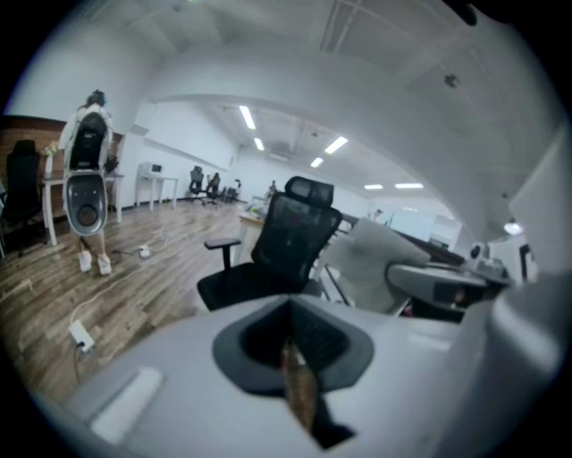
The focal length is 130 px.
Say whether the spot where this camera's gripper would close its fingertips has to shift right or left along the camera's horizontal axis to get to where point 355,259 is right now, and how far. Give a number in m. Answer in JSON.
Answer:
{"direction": "right", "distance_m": 0.079}

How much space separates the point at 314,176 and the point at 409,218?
4.60 meters

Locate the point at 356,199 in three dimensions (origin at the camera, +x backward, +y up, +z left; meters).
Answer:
(-6.340, 1.518, -3.556)

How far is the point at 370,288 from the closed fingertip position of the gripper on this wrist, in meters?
0.11

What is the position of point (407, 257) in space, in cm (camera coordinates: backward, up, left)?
(-12.0, -3.1, -13.6)

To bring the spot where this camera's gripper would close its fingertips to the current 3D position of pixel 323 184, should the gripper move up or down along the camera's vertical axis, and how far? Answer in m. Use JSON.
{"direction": "up", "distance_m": 0.354}

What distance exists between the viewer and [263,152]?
620.5 centimetres

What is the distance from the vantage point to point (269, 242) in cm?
92.0

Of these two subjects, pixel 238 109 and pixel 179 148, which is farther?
pixel 238 109

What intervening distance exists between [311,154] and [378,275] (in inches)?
255.44

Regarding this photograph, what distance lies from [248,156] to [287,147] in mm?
2102

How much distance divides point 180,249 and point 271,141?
228.99 inches

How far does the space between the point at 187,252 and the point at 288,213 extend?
145.1cm

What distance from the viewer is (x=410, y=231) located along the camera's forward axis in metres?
3.85

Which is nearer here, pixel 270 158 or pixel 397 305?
pixel 397 305

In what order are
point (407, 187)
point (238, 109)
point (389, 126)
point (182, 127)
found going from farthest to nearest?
point (407, 187), point (238, 109), point (182, 127), point (389, 126)

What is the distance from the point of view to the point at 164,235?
5.227ft

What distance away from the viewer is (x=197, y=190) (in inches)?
152.14

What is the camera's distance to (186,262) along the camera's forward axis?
1.30 m

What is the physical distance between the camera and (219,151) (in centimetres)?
461.4

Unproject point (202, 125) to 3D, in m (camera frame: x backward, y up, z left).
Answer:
(-3.036, 3.128, 2.533)

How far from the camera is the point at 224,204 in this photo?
5206 millimetres

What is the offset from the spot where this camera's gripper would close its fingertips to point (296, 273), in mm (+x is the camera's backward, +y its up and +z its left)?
(-726, -229, -53)

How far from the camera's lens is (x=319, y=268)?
1.11m

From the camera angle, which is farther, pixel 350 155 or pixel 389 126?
pixel 350 155

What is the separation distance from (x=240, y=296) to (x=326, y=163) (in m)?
6.45

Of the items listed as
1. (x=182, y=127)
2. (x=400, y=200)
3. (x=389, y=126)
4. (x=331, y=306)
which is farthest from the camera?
(x=400, y=200)
